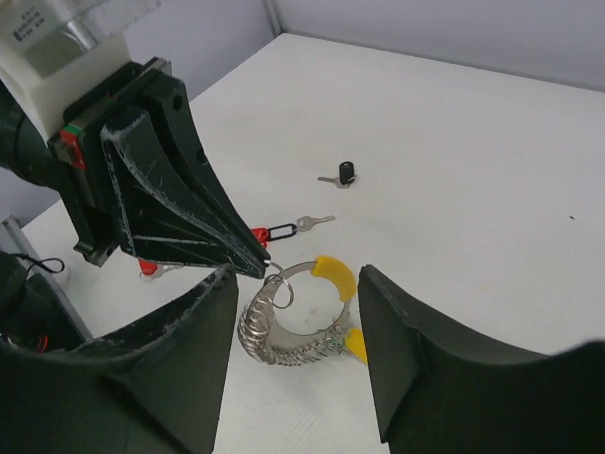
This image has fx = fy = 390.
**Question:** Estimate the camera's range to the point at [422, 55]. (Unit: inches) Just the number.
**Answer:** 29.0

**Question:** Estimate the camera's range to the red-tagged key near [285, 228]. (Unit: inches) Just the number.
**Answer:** 20.9

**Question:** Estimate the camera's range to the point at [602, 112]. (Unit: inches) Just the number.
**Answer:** 20.4

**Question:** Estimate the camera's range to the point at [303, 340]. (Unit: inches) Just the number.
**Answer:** 16.2

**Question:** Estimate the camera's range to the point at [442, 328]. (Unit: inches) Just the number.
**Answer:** 3.4

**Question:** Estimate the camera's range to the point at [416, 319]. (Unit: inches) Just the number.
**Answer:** 3.6

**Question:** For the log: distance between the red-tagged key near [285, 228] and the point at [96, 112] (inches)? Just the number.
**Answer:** 14.8

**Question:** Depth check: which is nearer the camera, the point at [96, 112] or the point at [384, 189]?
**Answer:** point at [96, 112]

